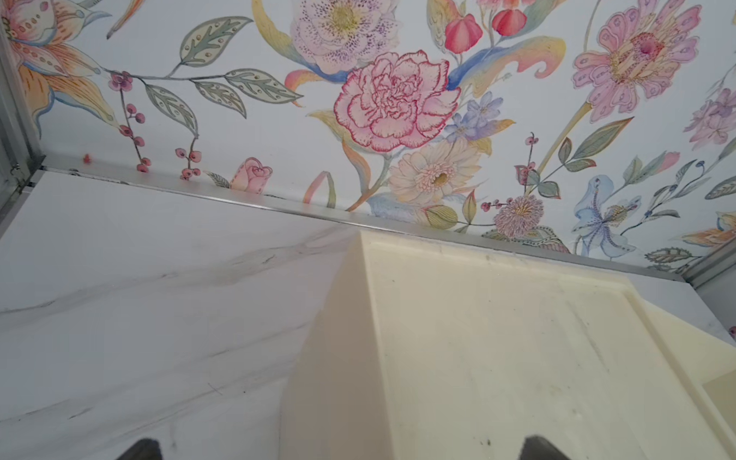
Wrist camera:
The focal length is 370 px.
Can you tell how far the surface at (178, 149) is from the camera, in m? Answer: 0.475 m
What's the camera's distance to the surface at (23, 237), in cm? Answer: 35.1 cm
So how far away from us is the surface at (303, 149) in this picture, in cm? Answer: 50.5 cm
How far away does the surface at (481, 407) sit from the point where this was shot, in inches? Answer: 6.2 in
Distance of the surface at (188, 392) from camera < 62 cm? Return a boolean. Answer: True
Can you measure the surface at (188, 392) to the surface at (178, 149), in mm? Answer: 299 mm
